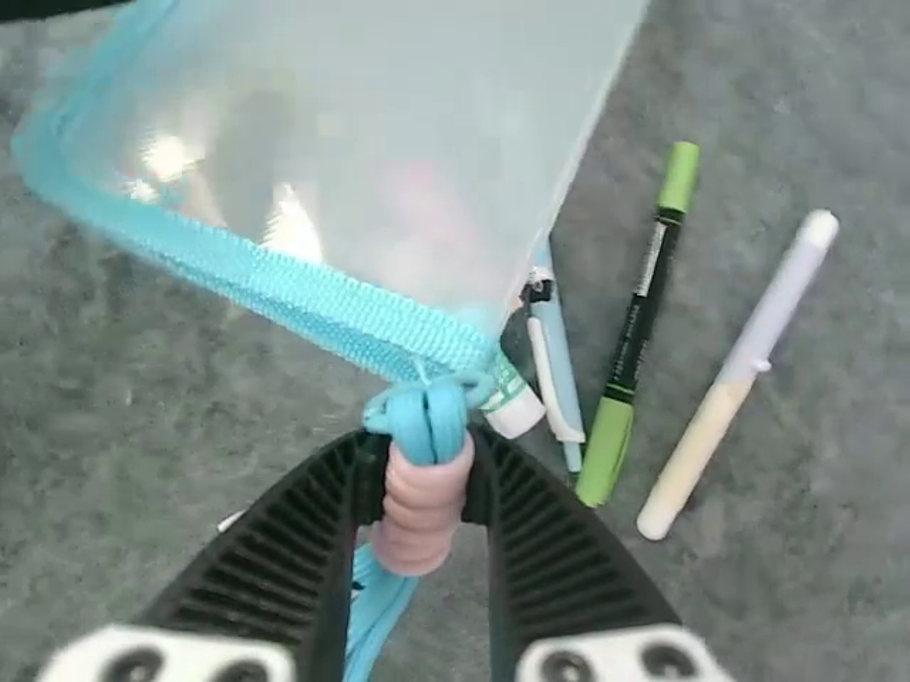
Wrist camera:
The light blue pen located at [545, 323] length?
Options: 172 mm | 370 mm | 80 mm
80 mm
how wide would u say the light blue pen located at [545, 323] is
13 mm
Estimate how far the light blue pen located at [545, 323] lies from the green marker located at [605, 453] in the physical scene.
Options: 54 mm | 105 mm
54 mm
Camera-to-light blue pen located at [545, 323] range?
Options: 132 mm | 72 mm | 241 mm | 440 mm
241 mm
